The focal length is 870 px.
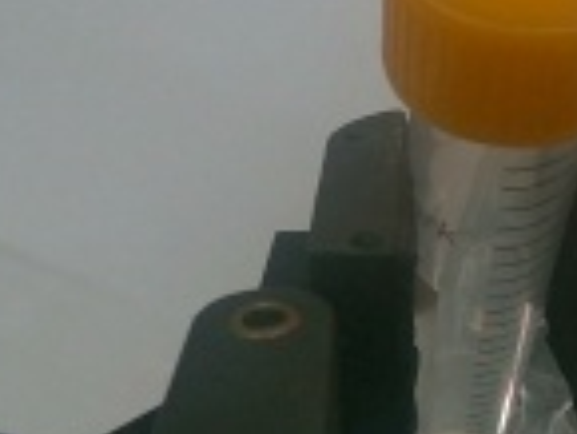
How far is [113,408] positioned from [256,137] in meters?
0.094

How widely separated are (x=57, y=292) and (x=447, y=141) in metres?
0.195

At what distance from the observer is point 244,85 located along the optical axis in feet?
0.941

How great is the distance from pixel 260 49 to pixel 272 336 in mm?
235

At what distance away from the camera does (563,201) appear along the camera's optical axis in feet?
0.246

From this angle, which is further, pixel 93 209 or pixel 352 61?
pixel 352 61

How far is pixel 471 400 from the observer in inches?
3.94

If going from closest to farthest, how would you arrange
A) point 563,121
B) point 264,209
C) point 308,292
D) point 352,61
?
point 563,121 → point 308,292 → point 264,209 → point 352,61

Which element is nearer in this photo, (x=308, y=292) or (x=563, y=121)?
(x=563, y=121)

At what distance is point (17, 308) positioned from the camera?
9.54 inches

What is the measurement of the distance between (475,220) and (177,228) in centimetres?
18.6

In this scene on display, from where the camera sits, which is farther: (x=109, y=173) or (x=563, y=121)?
(x=109, y=173)

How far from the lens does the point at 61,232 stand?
257 millimetres

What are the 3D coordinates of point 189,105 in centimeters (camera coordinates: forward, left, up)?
(28.4, 3.1, 3.6)

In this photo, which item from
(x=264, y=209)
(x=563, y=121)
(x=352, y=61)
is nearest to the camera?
(x=563, y=121)

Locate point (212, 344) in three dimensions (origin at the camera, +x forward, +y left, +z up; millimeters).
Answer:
(72, 6, -10)

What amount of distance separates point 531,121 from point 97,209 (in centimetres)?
21.6

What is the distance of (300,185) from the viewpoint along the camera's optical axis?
0.848ft

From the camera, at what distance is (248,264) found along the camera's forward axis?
24.3 cm

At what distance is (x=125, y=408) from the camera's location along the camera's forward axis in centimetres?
22.1

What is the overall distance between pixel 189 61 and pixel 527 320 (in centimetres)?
22.4

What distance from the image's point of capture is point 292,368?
0.068 meters

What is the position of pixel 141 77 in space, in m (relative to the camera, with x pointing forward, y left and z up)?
(0.294, 0.047, 0.046)
